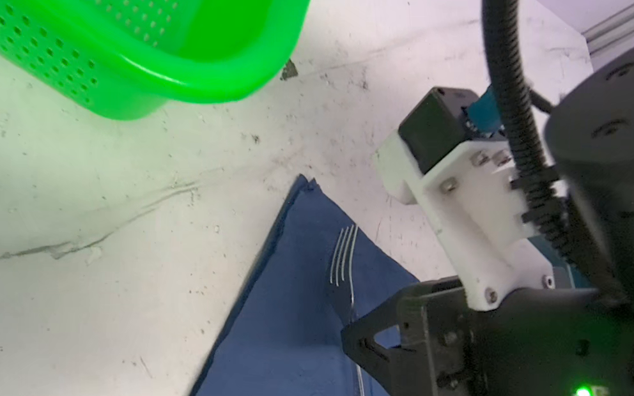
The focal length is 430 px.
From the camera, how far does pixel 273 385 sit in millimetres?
247

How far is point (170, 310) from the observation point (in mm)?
221

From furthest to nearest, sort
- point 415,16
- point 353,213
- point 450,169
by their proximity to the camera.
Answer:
point 415,16
point 353,213
point 450,169

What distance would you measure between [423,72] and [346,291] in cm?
24.9

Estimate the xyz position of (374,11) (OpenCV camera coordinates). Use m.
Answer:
(0.047, -0.161, 0.447)

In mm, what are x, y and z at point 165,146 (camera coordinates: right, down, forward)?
(-92, -29, 251)

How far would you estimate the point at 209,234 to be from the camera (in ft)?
0.829

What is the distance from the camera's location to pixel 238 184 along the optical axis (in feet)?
0.913

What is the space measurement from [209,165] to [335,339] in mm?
135

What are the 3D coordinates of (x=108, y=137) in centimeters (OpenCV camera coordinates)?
(-11.8, -3.3, 22.8)

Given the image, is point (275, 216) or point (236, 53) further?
point (275, 216)

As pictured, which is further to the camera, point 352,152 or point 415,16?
point 415,16

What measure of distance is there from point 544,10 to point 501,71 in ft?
2.127

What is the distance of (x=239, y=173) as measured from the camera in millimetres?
282

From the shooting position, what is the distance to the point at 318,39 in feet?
1.243

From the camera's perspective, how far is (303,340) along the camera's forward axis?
271 millimetres

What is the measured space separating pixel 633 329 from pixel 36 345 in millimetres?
224

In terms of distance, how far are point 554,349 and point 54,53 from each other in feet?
0.737

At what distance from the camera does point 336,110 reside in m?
0.367

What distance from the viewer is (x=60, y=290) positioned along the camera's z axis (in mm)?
186

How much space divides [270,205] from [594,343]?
7.10 inches

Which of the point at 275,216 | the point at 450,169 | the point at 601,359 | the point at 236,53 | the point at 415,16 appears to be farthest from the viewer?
the point at 415,16

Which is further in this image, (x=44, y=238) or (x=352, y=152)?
(x=352, y=152)
